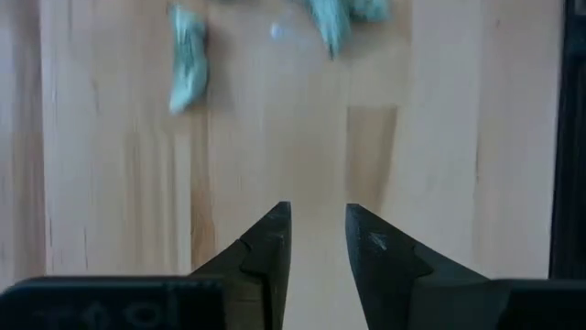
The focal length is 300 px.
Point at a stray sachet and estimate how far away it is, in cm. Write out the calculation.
Pixel: (189, 60)
Opposite edges: (174, 59), (206, 59)
Apparent size = 206 − 174 = 32 px
Physical size ≈ 1.8 cm
Depth = focal length × physical size / apparent size = 300 × 1.8 / 32 = 16.9 cm
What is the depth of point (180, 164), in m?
0.178
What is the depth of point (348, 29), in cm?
17.3
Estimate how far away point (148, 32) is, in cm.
17.4
